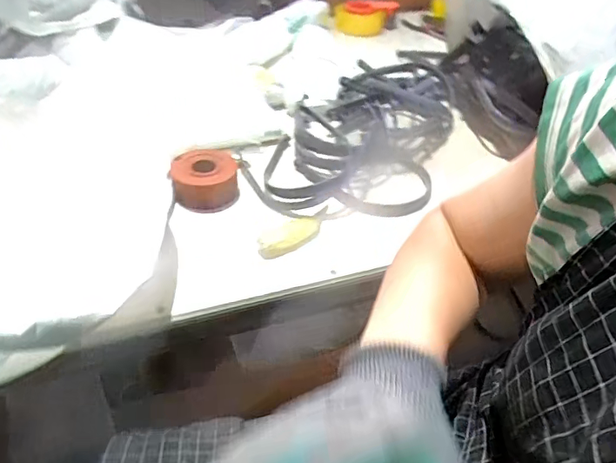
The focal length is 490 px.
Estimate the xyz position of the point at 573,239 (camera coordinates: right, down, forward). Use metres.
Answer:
(0.153, 0.005, 0.280)

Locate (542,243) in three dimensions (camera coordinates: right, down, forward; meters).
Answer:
(0.145, 0.007, 0.302)

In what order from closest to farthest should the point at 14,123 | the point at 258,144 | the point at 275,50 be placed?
the point at 14,123
the point at 258,144
the point at 275,50

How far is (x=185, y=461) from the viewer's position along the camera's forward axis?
409 millimetres

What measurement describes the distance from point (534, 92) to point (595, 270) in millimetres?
740

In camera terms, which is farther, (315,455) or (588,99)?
(588,99)

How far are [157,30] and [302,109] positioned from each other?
73.8 centimetres

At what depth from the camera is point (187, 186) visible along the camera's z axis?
27.92 inches

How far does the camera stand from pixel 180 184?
27.79 inches

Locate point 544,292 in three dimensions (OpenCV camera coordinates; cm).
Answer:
(15.3, 4.0, 31.4)

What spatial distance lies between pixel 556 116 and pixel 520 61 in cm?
62.0

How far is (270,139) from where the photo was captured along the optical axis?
890 millimetres

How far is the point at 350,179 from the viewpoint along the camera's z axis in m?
0.773

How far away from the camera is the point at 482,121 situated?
0.874m

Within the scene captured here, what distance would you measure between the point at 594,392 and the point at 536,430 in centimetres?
4.7

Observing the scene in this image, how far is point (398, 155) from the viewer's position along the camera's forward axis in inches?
33.32

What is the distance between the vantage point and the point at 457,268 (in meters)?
0.392

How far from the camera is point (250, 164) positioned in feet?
2.819

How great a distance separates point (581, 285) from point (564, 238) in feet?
0.100

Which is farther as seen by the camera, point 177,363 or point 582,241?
point 177,363

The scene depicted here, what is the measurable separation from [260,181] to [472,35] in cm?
43.5

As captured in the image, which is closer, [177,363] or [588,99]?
[588,99]

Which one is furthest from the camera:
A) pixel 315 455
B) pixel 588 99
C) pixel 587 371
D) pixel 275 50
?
pixel 275 50
